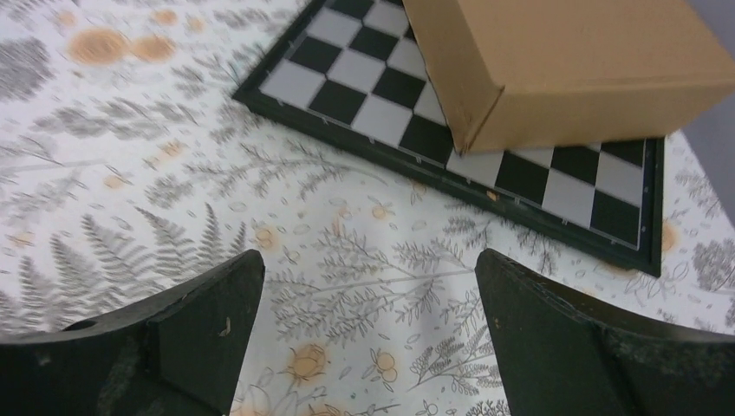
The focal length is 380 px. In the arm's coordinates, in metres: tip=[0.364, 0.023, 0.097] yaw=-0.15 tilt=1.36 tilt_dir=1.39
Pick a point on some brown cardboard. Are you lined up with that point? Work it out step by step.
Brown cardboard: at (562, 73)
Where the gripper would land if lowered straight down: (352, 310)
Gap right in the image: about 0.117 m
Gap up in the image: about 0.126 m
Image right, in the arm's axes = (cos(yaw), sin(yaw)) = (cos(-0.15), sin(-0.15)) = (0.989, -0.149)
Image up, in the arm's axes = (-sin(yaw), cos(yaw)) = (0.149, 0.989)
Move = gap right * image right + gap up * image up = 0.117 * (0.989, -0.149) + 0.126 * (0.149, 0.989) = (0.134, 0.107) m
New position = tip + move = (0.364, 0.023) + (0.134, 0.107) = (0.498, 0.130) m
Distance to move = sqrt(0.134^2 + 0.107^2) = 0.171 m
Lined up (within 0.02 m)? 0.171 >= 0.02, so no
